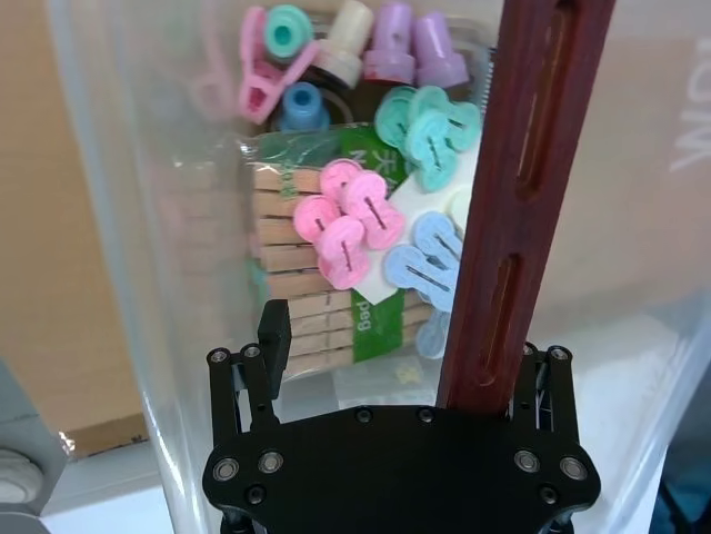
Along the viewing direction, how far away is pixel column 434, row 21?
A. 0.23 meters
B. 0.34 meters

A. 0.23 meters

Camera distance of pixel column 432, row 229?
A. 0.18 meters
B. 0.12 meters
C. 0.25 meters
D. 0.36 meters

C. 0.25 meters

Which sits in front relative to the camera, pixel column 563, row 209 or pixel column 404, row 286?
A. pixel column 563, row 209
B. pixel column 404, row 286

B. pixel column 404, row 286

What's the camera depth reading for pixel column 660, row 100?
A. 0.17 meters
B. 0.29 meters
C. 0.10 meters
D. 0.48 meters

B. 0.29 meters

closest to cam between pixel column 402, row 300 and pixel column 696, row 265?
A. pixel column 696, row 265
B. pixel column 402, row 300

B. pixel column 402, row 300

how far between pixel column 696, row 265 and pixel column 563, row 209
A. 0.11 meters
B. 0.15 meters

B. 0.15 meters

